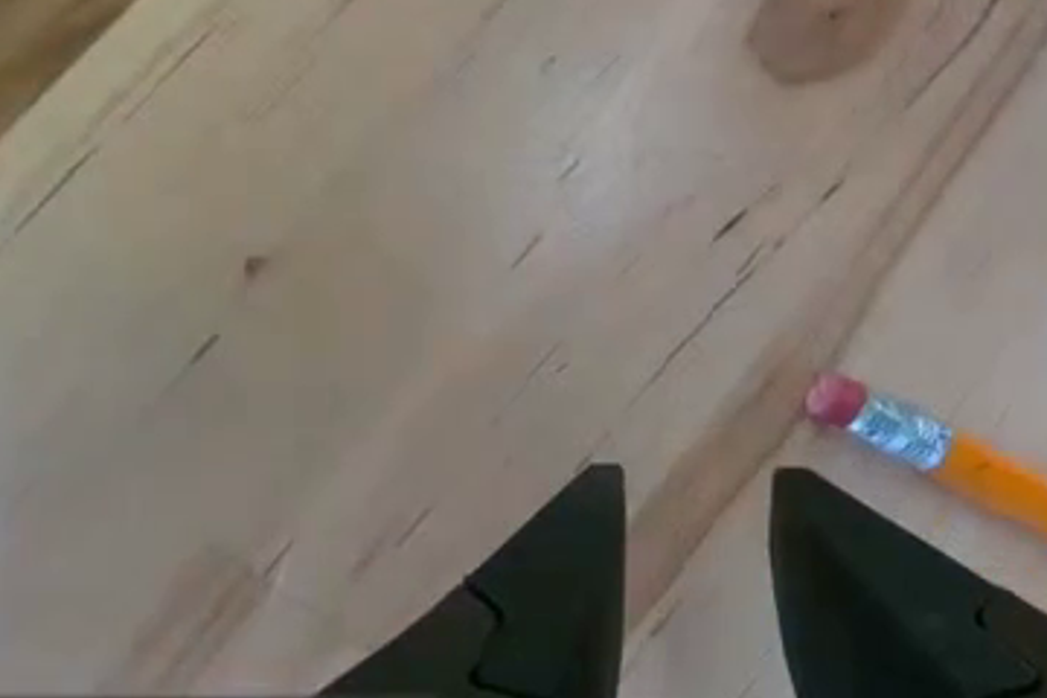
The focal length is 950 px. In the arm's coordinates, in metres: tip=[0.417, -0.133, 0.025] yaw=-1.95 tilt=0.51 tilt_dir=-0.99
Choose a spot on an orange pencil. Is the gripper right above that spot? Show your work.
Orange pencil: at (1016, 492)
Where the gripper would land: (661, 504)
Error right in the image ~ 0.054 m
Error up in the image ~ 0.000 m
Image right, in the arm's axes = (cos(yaw), sin(yaw)) = (cos(-1.95), sin(-1.95)) = (-0.370, -0.929)
Image up, in the arm's axes = (-sin(yaw), cos(yaw)) = (0.929, -0.370)
Move = error right * image right + error up * image up = 0.054 * (-0.370, -0.929) + 0.000 * (0.929, -0.370) = (-0.020, -0.050) m
Target = tip + move = (0.417, -0.133) + (-0.020, -0.050) = (0.397, -0.183) m
Distance to move = sqrt((-0.020)**2 + (-0.050)**2) = 0.054 m
Lined up (within 0.02 m)? 0.054 >= 0.02, so no
